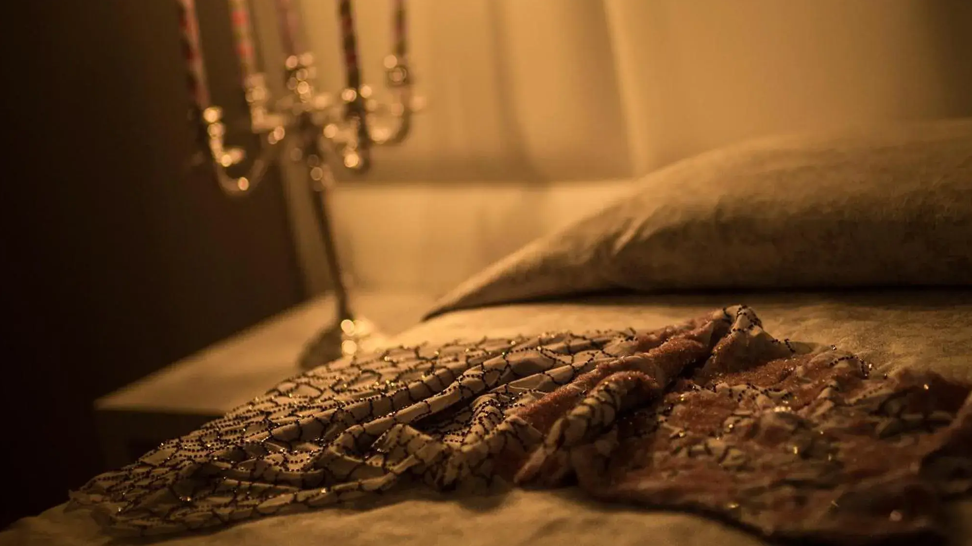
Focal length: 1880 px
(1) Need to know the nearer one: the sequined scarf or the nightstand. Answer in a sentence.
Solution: In this photo, of the sequined scarf and the nightstand, the one closer to the camera is the sequined scarf.
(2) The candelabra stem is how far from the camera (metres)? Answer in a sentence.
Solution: Measured from the camera, the candelabra stem is 2.13 metres away.
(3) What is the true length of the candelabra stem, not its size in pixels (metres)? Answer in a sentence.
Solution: The overall length of the candelabra stem works out to 0.27 metres.
